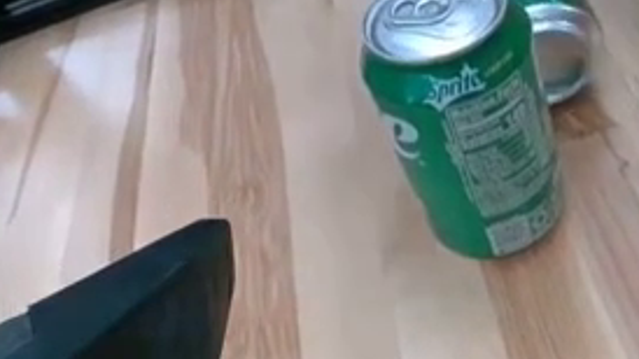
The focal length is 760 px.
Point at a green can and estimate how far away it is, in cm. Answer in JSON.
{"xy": [448, 47], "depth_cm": 25.9}
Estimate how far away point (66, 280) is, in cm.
41.3
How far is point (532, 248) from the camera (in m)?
0.34
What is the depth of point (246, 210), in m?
0.41
